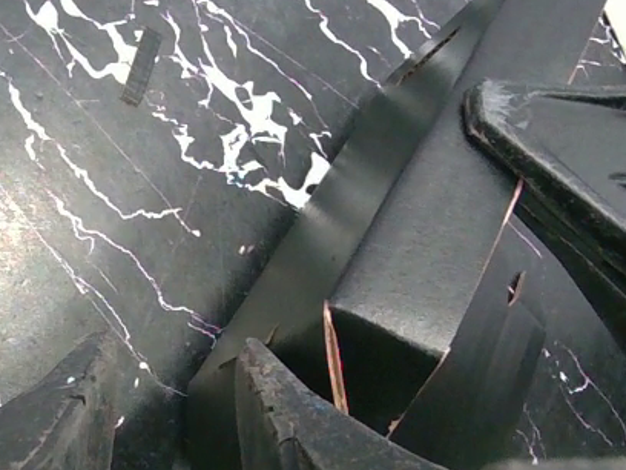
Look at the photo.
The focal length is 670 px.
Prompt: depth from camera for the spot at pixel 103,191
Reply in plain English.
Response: It's roughly 7.8 inches from the lens.

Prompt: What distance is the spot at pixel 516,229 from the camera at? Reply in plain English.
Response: Maybe 12.6 inches.

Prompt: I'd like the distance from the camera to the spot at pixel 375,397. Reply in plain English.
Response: Depth: 5.4 inches.

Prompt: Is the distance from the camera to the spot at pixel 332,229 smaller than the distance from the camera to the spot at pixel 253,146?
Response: Yep

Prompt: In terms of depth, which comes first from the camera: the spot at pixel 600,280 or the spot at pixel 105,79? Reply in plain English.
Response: The spot at pixel 600,280, it seems.

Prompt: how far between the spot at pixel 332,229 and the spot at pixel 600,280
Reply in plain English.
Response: Looks like 2.4 inches.

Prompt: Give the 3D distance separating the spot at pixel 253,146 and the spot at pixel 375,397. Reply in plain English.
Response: My estimate is 5.0 inches.

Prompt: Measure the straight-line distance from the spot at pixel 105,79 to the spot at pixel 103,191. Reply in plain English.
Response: Somewhere around 1.5 inches.

